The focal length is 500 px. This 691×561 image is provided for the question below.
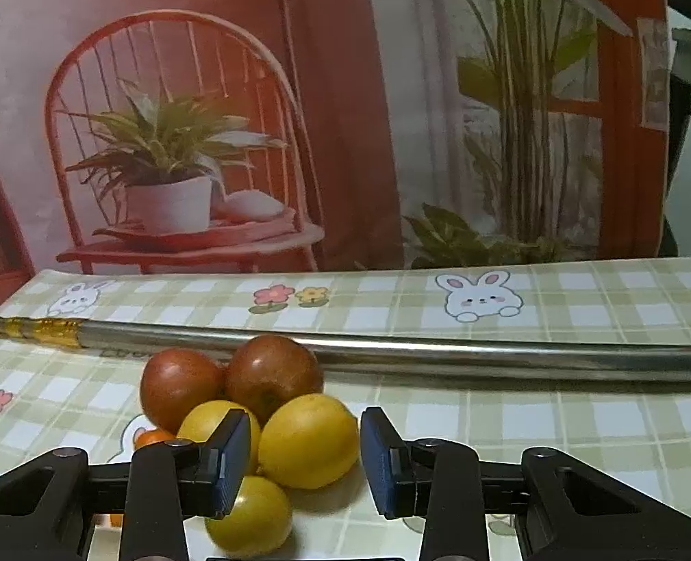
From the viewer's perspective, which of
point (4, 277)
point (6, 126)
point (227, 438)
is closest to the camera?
point (227, 438)

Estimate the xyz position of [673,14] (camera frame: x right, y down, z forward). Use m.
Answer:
(0.592, -0.473, 0.678)

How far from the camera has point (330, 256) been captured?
0.76 meters

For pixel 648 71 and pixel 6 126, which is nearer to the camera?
pixel 648 71

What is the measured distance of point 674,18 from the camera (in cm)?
68.1

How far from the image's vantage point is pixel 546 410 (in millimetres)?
324

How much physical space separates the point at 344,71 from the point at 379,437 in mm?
585

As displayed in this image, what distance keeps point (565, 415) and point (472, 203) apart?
0.42 meters

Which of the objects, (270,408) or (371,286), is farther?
(371,286)

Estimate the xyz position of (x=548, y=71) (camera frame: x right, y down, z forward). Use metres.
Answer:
(0.260, -0.264, 0.573)

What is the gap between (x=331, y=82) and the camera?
0.62 metres

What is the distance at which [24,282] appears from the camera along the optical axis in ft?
2.75

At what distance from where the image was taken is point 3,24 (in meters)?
0.59

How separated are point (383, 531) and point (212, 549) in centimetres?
10.3

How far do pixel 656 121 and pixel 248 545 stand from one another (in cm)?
68.0

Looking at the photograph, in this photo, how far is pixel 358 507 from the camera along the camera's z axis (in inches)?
11.18

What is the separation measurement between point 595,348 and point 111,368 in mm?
412

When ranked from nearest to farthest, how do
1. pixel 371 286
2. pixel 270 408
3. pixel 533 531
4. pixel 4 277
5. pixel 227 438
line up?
pixel 533 531 < pixel 227 438 < pixel 270 408 < pixel 371 286 < pixel 4 277

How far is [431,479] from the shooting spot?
0.09 m

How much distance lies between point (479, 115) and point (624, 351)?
0.40m

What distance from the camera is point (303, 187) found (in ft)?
2.31

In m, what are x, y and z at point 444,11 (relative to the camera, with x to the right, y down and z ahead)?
(0.126, -0.329, 0.557)

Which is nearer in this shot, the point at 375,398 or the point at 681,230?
the point at 375,398
